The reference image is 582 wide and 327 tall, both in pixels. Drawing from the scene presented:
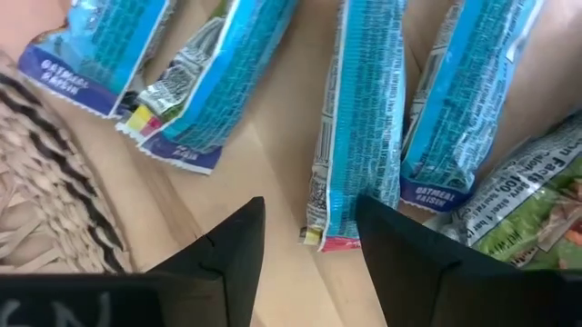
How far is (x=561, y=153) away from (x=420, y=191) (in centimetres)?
4.2

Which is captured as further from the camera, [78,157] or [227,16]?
[78,157]

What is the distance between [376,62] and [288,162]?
0.167 ft

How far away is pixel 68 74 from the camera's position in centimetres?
10.8

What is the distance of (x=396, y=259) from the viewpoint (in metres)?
0.078

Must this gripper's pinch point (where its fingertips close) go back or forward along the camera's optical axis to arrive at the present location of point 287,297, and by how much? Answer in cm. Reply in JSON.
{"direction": "forward", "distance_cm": 2.0}

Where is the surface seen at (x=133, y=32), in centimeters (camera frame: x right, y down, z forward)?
(-5.4, -4.5, 10.2)

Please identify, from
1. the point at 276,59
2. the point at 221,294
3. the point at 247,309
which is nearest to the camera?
the point at 221,294

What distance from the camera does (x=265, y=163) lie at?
0.123 meters

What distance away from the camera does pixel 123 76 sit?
0.353 feet

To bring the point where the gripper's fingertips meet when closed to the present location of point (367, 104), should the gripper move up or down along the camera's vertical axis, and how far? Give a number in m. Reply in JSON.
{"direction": "up", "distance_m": 0.037}

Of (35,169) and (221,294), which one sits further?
(35,169)

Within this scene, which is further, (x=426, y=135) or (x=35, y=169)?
(x=35, y=169)

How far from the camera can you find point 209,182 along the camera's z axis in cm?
12.6

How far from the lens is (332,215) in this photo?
10.5 centimetres

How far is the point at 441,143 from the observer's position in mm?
97

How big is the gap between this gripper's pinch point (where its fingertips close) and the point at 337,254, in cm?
2.8

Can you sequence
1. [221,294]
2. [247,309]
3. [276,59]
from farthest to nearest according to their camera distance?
[276,59]
[247,309]
[221,294]

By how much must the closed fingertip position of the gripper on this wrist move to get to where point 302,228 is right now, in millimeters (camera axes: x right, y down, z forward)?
(-5, 9, 14)

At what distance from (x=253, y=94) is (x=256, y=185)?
38 millimetres

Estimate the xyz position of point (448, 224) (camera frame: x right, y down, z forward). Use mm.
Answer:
(55, 22, 102)

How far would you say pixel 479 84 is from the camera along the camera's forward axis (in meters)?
0.093

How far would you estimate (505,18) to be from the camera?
0.294ft

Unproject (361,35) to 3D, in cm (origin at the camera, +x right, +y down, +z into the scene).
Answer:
(2.3, -3.9, 9.2)

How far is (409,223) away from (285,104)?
0.212ft

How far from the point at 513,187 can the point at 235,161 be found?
0.099m

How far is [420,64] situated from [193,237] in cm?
11.7
